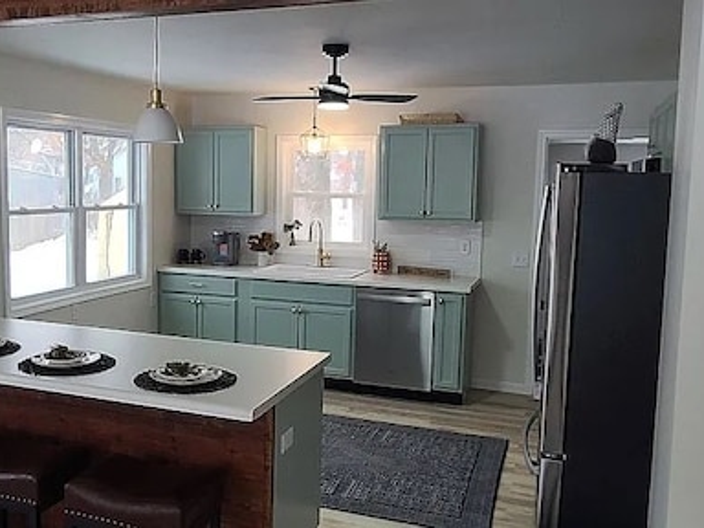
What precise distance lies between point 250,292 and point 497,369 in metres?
1.99

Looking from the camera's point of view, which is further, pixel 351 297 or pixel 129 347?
pixel 351 297

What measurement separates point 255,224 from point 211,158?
0.69 metres

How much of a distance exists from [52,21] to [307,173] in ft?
12.6

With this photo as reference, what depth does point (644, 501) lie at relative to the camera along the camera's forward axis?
3063mm

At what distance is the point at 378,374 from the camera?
5690 millimetres

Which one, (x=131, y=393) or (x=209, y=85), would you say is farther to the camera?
(x=209, y=85)

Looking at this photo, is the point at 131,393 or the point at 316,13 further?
the point at 316,13

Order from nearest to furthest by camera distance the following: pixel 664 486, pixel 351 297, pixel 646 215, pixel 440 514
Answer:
pixel 664 486 < pixel 646 215 < pixel 440 514 < pixel 351 297

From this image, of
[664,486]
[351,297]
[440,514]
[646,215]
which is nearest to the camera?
[664,486]

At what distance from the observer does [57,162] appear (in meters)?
4.98

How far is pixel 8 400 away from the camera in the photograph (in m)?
3.07

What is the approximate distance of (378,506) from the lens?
12.5 ft

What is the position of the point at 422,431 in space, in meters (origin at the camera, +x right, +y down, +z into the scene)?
(0.45, 1.08, 4.97)

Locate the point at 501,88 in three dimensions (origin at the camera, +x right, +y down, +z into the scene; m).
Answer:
(1.09, -1.29, 5.76)

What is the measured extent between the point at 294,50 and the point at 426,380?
2.62m

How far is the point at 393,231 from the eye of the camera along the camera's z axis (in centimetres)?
611

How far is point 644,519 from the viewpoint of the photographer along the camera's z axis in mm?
3083

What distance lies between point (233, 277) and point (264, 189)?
897 millimetres

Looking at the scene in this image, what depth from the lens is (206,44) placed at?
3982mm

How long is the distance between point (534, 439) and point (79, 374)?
316 cm

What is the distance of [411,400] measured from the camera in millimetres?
5692

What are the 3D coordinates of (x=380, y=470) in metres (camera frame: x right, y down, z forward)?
(0.15, 1.15, 4.28)
